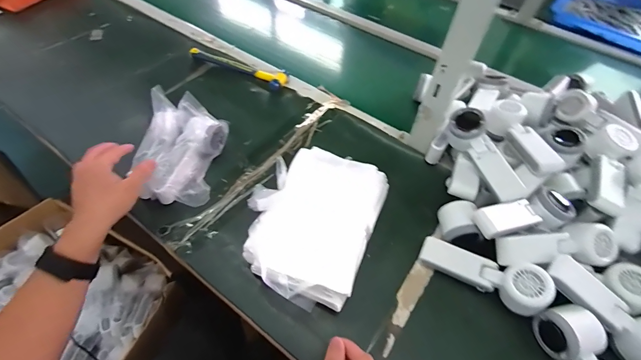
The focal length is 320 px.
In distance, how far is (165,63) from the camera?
2.452 feet

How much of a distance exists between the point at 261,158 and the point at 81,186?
0.27m

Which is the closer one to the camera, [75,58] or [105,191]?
[105,191]

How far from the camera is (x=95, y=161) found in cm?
43.9

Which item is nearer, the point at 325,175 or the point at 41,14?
the point at 325,175

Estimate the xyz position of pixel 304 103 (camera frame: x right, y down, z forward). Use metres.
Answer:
(-0.035, -0.163, 0.687)

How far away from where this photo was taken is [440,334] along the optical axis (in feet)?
1.92

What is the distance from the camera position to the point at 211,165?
0.58m

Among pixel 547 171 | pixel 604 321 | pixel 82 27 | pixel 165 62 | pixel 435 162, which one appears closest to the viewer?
pixel 604 321

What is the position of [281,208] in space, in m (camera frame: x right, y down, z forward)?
(-0.058, 0.042, 0.478)

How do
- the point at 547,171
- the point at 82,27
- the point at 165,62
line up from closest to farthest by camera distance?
the point at 547,171 → the point at 165,62 → the point at 82,27

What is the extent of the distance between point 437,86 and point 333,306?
0.36m

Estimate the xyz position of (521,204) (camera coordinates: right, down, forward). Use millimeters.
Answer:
(296, 36, 477)

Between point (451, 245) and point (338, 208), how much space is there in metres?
0.17

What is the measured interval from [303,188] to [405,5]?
977 millimetres

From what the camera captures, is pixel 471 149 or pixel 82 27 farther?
pixel 82 27

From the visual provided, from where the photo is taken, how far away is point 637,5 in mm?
1049

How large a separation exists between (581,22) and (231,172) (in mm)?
1089

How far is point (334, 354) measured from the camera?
0.36m

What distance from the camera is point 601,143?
540 millimetres

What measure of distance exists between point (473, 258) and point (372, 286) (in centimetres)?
14.9

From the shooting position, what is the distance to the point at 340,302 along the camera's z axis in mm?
422

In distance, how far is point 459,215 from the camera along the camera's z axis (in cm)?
47.7
